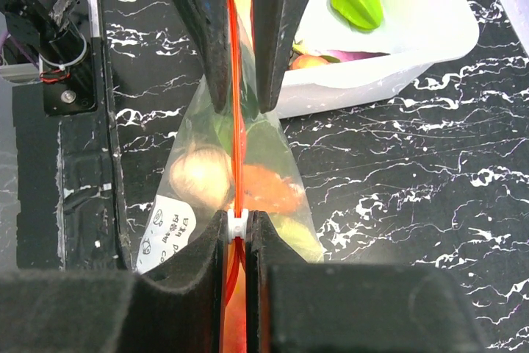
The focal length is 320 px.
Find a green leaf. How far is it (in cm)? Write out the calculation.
Pixel: (358, 14)
Opposite edges: (341, 15), (383, 15)
Size in the image = 383 - 341 = 42 px
True size: about 6.4 cm
Depth = focal length * true size / size in the image = 320 * 6.4 / 42 = 48.8 cm
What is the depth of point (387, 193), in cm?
45.9
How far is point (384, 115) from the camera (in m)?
0.49
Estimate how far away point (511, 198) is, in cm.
47.6
